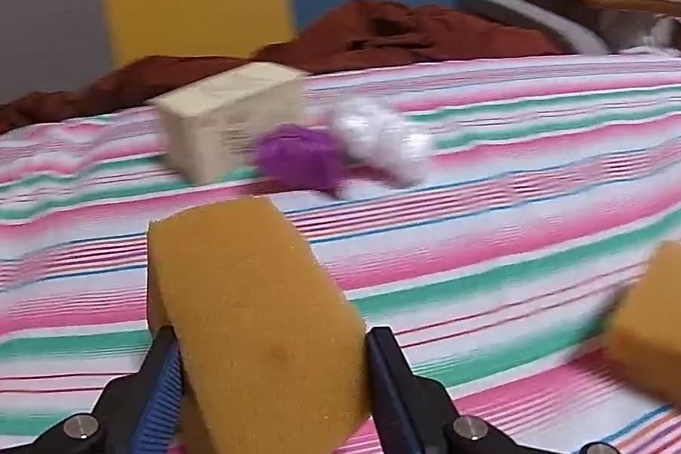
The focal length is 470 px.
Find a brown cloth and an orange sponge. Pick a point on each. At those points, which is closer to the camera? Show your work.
Brown cloth: at (361, 32), depth ≈ 58.5 cm
Orange sponge: at (273, 349), depth ≈ 10.8 cm
Comparison: 10.8 < 58.5
Answer: orange sponge
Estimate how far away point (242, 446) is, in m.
0.10
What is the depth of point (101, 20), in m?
0.89
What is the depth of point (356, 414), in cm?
10.3
